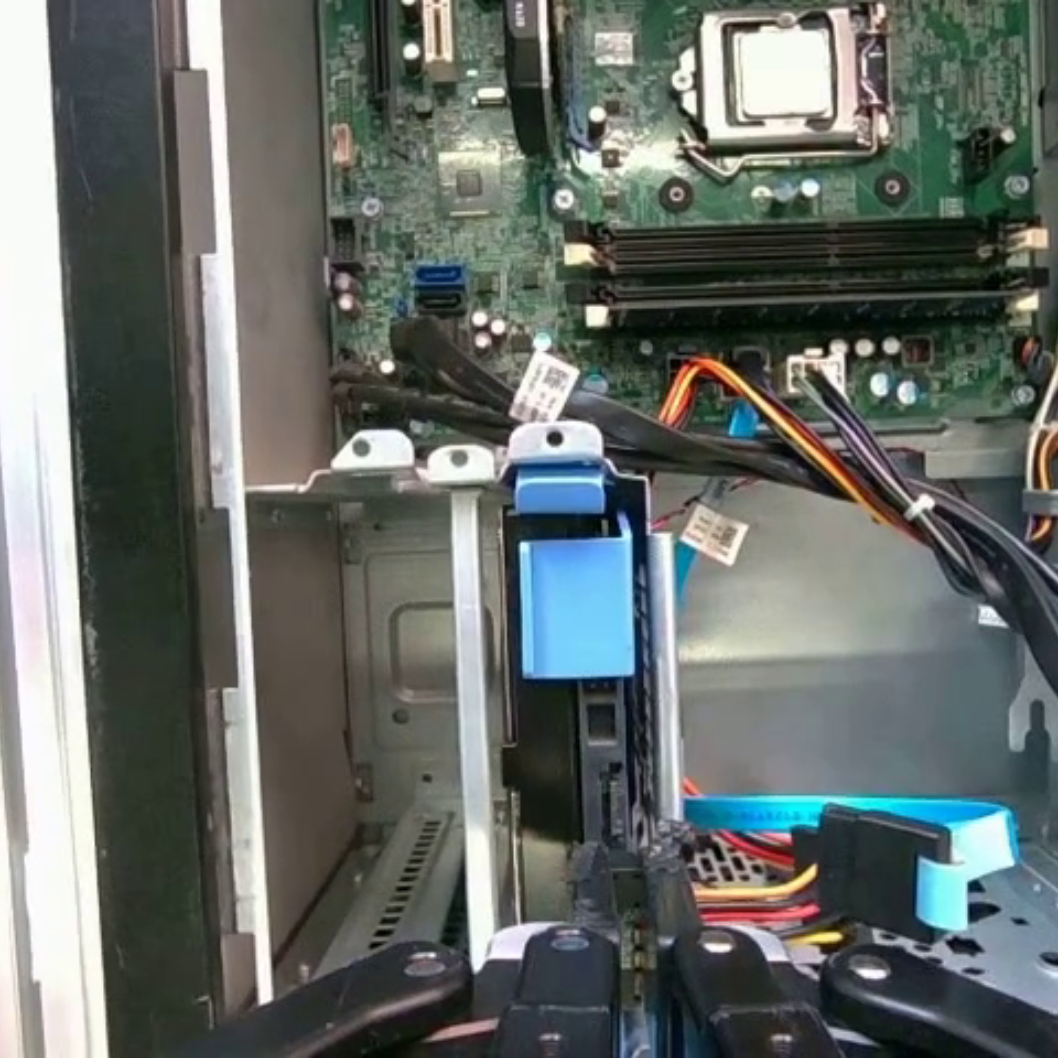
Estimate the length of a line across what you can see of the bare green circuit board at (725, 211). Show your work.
Actual size: about 24.3 cm
Edges: (331, 211), (1032, 211)
Size in pixels = 1032 - 331 = 701 px
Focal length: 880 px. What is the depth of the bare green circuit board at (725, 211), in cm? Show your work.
Depth = focal length * actual size / size in pixels = 880 * 24.3 / 701 = 30.5 cm
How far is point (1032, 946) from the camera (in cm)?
23.7
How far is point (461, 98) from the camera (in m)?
0.299
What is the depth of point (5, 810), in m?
0.323
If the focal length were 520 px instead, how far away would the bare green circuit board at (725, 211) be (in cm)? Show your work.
Depth = focal length * actual size / size in pixels = 520 * 24.3 / 701 = 18.0 cm
